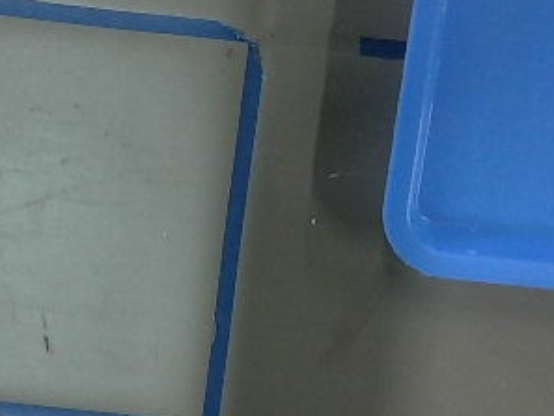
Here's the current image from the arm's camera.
depth of point (532,142) (meters) ... 0.501
point (232,6) depth (from camera) (meters) ... 0.470
camera-to-point (56,331) distance (meters) ... 0.507
point (547,219) depth (meters) ... 0.514
depth reading for point (491,90) (meters) ... 0.492
